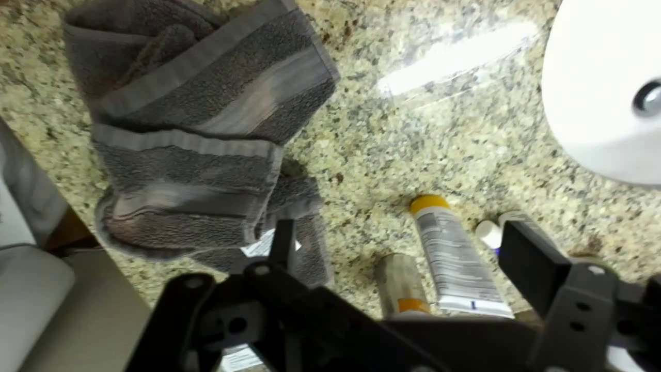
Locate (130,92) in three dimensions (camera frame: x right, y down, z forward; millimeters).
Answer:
(-149, -72, 283)

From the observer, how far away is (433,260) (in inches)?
13.29

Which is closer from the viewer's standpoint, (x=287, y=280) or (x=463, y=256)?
(x=287, y=280)

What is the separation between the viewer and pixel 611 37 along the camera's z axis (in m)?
0.36

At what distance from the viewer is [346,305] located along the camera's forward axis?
9.2 centimetres

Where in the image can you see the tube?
[454, 254]

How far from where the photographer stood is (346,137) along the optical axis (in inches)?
15.89

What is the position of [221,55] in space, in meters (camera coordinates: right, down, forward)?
(-0.090, -0.110, 0.314)

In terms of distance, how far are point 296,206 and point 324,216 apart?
0.09 meters

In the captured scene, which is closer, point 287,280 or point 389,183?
point 287,280

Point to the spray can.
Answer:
(400, 278)

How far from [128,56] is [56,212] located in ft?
4.11

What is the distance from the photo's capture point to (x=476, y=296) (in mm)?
305

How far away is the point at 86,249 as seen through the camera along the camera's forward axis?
4.809ft

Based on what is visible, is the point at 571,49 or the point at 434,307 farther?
the point at 434,307

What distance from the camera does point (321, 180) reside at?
42.6 centimetres

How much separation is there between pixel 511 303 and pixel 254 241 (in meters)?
0.38

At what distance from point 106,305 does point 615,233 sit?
140.0 centimetres

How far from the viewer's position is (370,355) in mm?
74
